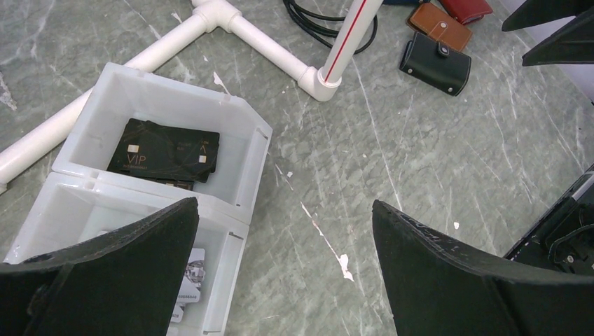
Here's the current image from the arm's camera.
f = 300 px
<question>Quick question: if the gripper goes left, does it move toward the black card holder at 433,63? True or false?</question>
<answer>False.</answer>
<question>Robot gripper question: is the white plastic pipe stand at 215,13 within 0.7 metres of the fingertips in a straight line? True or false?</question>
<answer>True.</answer>
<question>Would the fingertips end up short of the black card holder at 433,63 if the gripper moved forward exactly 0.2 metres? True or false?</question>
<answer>True.</answer>
